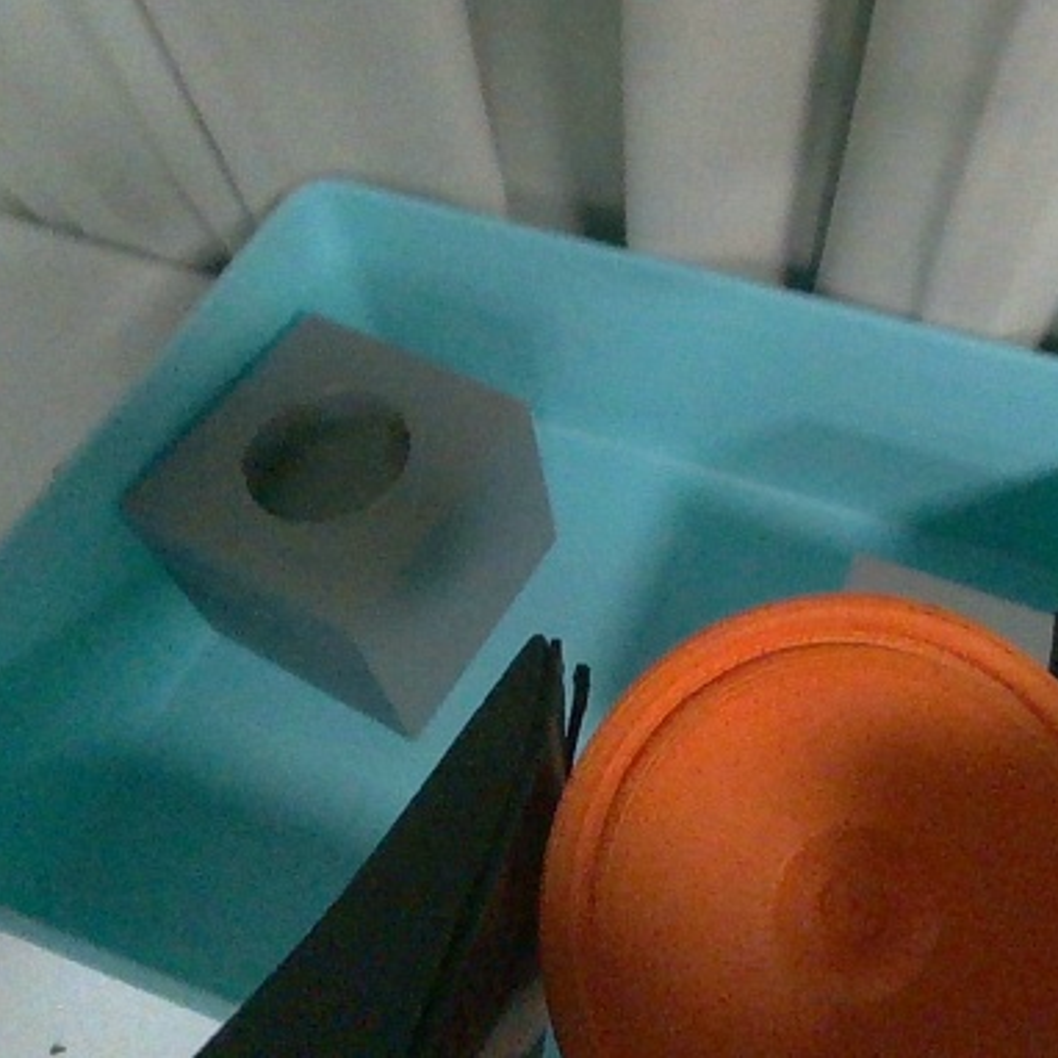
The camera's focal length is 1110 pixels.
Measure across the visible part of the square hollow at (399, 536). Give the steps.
Actual size: about 11.5 cm
Opposite edges: (210, 410), (507, 608)
Apparent size = sqrt((507 - 210)^2 + (608 - 410)^2) = 357 px
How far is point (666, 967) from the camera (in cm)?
7.7
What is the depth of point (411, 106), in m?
0.347
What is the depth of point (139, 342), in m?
0.457
